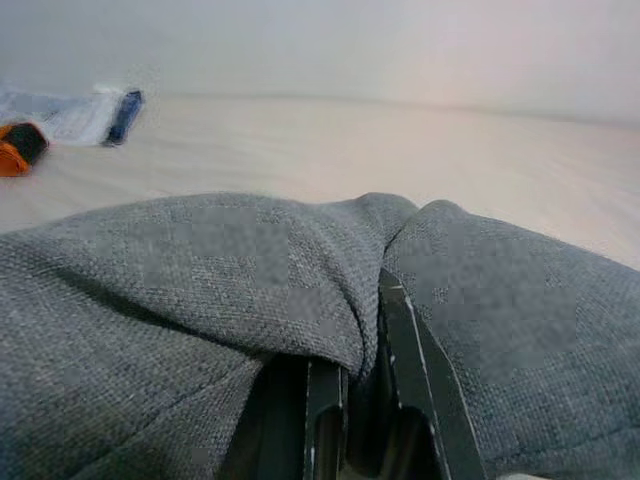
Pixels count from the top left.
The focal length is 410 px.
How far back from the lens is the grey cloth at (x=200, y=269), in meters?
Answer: Close to 0.072 meters.
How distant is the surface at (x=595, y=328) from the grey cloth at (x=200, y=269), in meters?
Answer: Roughly 0.078 meters in a straight line.
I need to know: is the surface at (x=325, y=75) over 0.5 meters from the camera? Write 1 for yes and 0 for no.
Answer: 1
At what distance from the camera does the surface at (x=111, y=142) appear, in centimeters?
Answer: Close to 74.6 centimeters.
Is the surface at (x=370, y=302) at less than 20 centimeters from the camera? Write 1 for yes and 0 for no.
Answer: 1
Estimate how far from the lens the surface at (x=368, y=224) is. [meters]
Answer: 0.105 meters from the camera.
